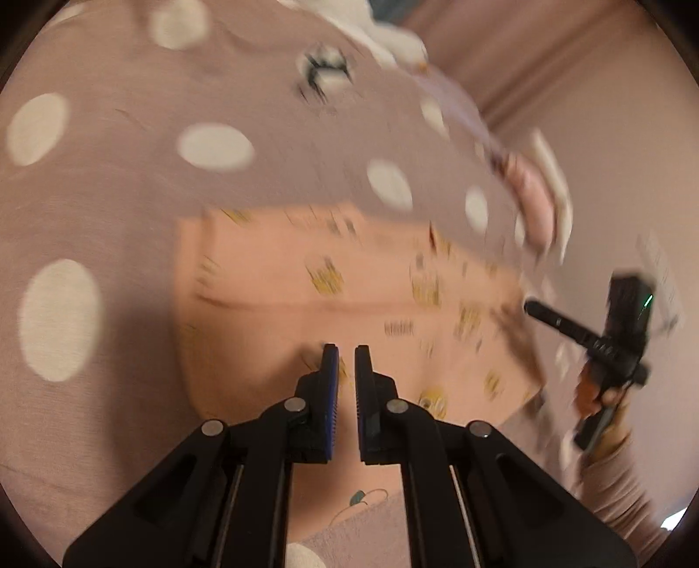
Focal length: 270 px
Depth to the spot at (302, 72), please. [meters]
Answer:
0.227 meters
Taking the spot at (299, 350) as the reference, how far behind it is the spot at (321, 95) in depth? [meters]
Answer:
0.099 meters
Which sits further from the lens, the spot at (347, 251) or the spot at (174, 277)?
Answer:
the spot at (347, 251)
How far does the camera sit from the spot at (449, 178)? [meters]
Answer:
0.355 meters
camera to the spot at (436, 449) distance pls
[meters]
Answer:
0.060 meters
